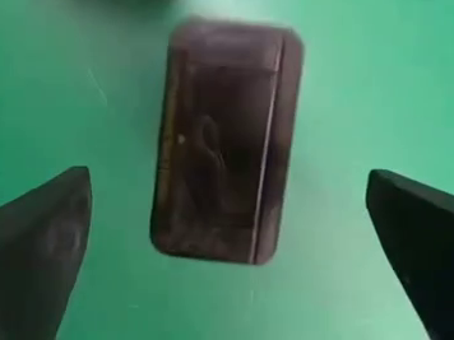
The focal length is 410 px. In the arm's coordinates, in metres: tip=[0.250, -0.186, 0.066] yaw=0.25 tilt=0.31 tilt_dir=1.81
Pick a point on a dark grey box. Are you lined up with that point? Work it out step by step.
Dark grey box: at (226, 141)
Going straight down, the gripper lands at: (234, 185)
Offset right in the picture ≈ -0.003 m
Offset up in the picture ≈ 0.013 m
Picture right, in the arm's axes = (cos(yaw), sin(yaw)) = (cos(0.25), sin(0.25)) = (0.969, 0.247)
Picture up, in the arm's axes = (-sin(yaw), cos(yaw)) = (-0.247, 0.969)
Move = offset right × picture right + offset up × picture up = -0.003 × (0.969, 0.247) + 0.013 × (-0.247, 0.969) = (-0.006, 0.012) m
Goal = tip + move = (0.250, -0.186) + (-0.006, 0.012) = (0.244, -0.174) m
Length of the move = √((-0.006)² + 0.012²) = 0.013 m
Lined up (within 0.02 m)? 0.013 < 0.02, so yes
